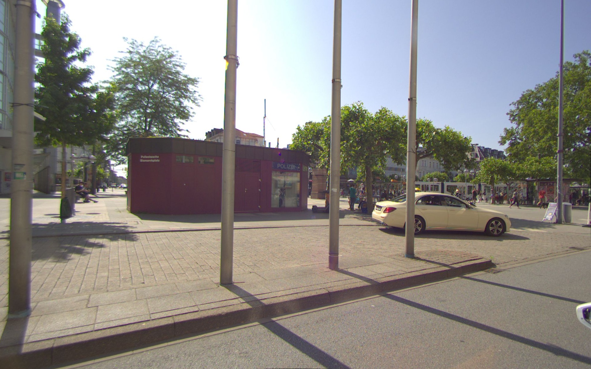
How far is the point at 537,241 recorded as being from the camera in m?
9.22

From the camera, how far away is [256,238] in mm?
8347

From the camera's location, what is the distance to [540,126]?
34829mm

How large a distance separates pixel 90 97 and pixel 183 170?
433cm

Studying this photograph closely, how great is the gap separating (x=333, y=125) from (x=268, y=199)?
1122 centimetres

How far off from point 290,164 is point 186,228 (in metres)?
8.48

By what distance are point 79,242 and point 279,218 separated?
279 inches

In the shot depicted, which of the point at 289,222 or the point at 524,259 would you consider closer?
the point at 524,259

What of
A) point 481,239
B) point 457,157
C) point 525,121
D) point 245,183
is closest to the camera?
point 481,239

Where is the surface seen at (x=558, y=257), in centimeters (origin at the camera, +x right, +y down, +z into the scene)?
(596, 157, 693)

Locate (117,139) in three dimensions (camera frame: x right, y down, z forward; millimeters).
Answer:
(-23791, -5977, 40059)

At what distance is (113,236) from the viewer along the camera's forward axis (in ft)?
25.1

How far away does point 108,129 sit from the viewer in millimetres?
11279

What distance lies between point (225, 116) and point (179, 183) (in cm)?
1030

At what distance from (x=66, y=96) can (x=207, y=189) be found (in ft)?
20.3

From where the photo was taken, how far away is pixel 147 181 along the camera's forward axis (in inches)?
536

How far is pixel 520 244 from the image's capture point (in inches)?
339

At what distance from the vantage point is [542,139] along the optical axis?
1407 inches

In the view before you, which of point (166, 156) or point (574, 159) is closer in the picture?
point (166, 156)

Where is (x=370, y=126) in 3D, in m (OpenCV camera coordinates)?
(4.25, -3.42, 17.80)

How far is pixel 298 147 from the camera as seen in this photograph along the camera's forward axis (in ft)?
65.2

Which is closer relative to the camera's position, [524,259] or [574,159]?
[524,259]

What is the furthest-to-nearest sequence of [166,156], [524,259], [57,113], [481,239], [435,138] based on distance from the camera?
[435,138]
[166,156]
[57,113]
[481,239]
[524,259]
